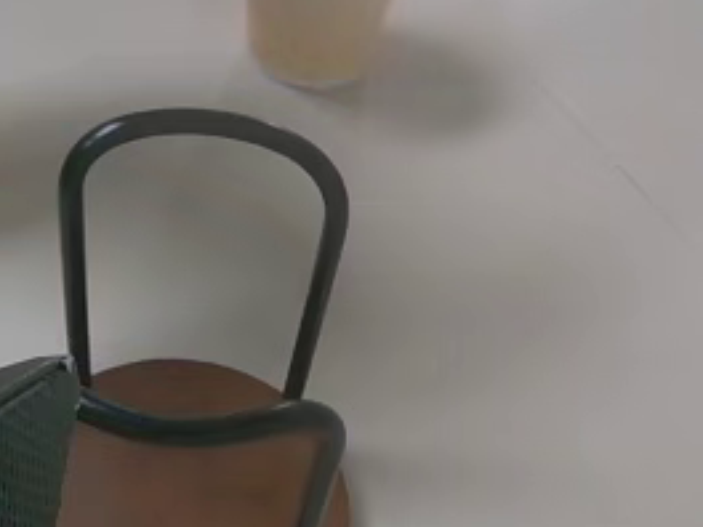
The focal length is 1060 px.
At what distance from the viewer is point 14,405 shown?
0.084m

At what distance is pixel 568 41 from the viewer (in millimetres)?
505

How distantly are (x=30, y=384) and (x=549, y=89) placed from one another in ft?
1.364

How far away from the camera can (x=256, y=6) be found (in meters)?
0.431

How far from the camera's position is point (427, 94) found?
1.517 ft

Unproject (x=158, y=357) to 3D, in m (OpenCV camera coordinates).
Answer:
(-0.063, 0.031, 0.340)

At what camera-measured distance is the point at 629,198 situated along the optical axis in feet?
1.447

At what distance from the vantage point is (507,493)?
336 mm

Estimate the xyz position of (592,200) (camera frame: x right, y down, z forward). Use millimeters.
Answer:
(100, -26, 437)

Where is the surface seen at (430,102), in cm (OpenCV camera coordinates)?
(3.4, -7.0, 45.9)

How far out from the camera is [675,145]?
0.470 meters

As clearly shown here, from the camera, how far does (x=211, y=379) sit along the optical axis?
0.337 metres

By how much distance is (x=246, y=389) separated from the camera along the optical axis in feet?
1.105
